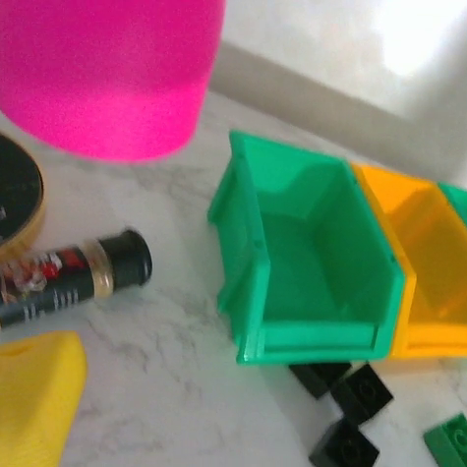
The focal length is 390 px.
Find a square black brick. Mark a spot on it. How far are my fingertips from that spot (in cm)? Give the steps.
Where the fingertips would meet: at (277, 354), depth ~ 9.5 cm
Square black brick: at (361, 393), depth ~ 27.0 cm
Forward = object depth - fingertip depth = 27.0 - 9.5 = 17.5 cm
Right of the fingertips ~ 6.1 cm
Down from the fingertips ~ 8.3 cm
Distance = sqrt(forward**2 + right**2 + down**2) = sqrt(17.5**2 + 6.1**2 + 8.3**2) = 20.3 cm
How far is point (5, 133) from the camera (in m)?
0.321
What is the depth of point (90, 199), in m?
0.313
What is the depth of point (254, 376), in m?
0.270
